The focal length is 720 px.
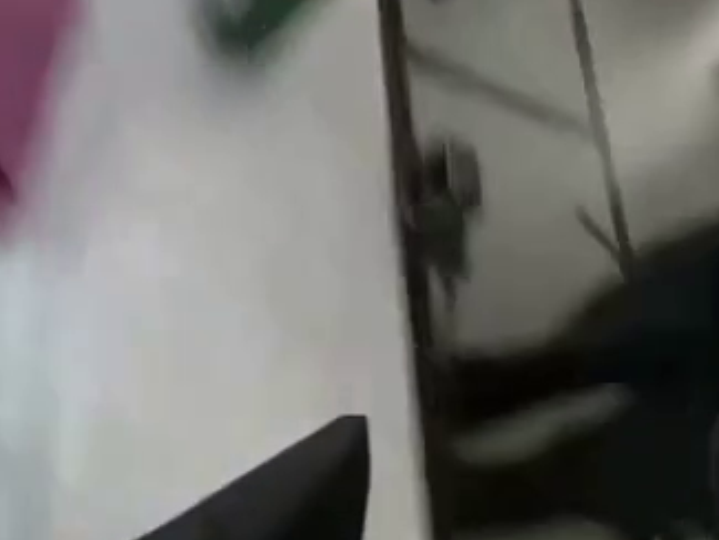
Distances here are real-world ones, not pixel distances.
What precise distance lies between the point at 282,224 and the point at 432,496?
17.8 cm

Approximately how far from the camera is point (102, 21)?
393mm

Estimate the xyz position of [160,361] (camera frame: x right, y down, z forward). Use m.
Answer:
(-0.090, 0.043, 0.349)

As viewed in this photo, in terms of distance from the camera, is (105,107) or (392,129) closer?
(105,107)

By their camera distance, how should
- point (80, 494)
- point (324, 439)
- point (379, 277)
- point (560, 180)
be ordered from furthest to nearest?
point (560, 180) > point (379, 277) > point (80, 494) > point (324, 439)

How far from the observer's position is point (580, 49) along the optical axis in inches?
88.27

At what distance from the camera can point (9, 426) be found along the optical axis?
0.307m

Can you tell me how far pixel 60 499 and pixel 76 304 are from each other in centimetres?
8.3

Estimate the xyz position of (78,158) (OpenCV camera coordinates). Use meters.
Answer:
(-0.127, -0.050, 0.361)

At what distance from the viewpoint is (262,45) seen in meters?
0.432

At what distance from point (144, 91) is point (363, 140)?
134mm

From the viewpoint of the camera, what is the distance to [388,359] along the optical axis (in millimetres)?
424

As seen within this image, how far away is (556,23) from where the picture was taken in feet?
7.198

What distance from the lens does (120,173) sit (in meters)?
0.371

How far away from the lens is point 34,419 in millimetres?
313

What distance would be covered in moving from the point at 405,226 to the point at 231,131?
118mm

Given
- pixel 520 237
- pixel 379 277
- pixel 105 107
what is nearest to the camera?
pixel 105 107

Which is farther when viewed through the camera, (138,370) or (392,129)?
(392,129)

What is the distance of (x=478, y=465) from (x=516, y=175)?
1.439 m

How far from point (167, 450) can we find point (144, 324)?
0.059m

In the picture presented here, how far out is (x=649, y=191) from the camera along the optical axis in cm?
222.7

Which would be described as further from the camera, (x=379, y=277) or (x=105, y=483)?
(x=379, y=277)

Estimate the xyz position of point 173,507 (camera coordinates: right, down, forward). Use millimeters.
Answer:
(-81, 106, 330)
